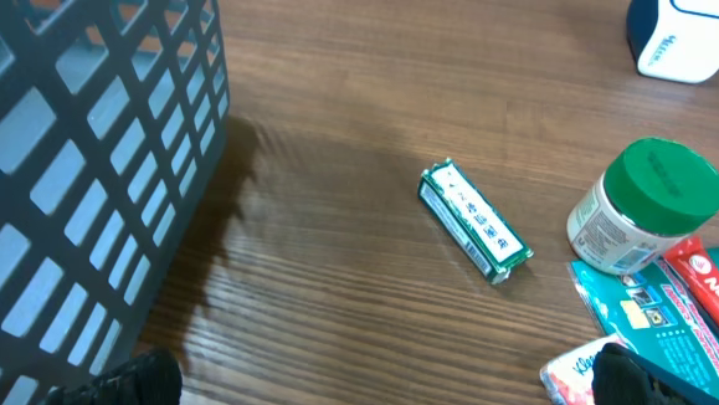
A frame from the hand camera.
**What's the move from fingertips to the grey basket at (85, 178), per gripper axis? Measure in inches. Positive means right and up and forward.**
-4.6, 0.8, 3.0

